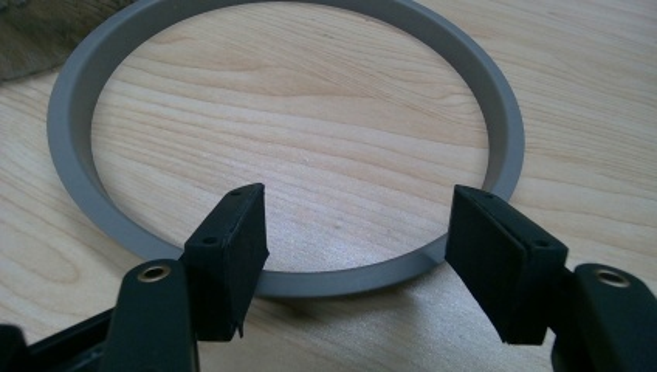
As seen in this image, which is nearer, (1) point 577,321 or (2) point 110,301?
(1) point 577,321

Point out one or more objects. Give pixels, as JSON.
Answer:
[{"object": "grey ring", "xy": [84, 186]}]

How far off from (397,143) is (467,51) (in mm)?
78

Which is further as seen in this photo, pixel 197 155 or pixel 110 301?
pixel 197 155

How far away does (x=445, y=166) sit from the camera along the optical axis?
0.505 feet

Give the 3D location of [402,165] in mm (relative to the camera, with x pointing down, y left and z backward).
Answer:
(-9, -33, -152)

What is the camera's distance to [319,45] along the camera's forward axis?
19.8cm

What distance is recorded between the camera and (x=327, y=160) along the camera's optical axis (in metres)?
0.149

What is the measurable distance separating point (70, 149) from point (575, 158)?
0.222 meters

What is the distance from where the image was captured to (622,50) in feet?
0.754

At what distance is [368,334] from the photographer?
0.109 metres

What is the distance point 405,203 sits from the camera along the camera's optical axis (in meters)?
0.140

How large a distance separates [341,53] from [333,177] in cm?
9.0

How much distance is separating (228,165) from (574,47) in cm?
24.1

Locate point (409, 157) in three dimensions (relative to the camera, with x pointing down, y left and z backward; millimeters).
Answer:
(-13, -38, -155)

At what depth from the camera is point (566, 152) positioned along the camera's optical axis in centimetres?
16.7

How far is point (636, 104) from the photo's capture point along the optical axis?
0.196 metres

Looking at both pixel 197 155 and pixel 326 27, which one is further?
pixel 326 27
